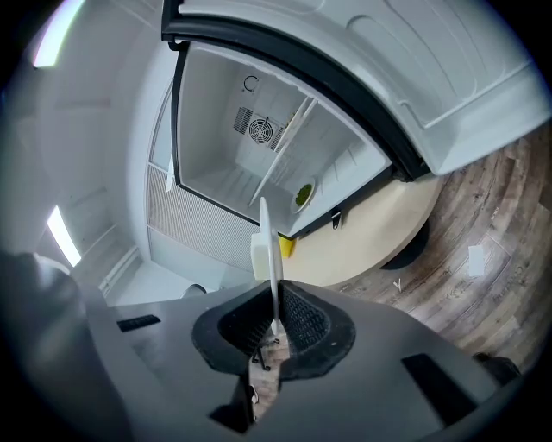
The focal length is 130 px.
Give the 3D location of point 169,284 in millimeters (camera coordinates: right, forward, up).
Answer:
(-2328, 2177, -1455)

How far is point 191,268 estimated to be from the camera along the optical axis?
87.70 inches

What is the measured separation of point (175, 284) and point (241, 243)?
205.2cm

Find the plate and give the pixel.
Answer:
(269, 238)

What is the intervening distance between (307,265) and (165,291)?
3306 millimetres

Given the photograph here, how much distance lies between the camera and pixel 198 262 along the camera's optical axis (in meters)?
2.096

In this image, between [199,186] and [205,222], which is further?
[205,222]

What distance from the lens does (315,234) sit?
41.1 centimetres

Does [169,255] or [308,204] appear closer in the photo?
[308,204]

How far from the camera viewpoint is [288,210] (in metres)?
0.514

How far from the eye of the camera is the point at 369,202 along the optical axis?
10.36 inches

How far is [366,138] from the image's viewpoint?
17.4 centimetres

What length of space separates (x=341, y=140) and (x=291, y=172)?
21.6cm

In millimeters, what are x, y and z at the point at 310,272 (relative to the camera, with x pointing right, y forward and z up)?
(96, 349, -156)

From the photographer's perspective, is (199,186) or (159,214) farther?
(159,214)

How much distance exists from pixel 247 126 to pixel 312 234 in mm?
425

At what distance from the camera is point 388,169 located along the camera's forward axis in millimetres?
199

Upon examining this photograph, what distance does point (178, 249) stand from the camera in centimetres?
197.8
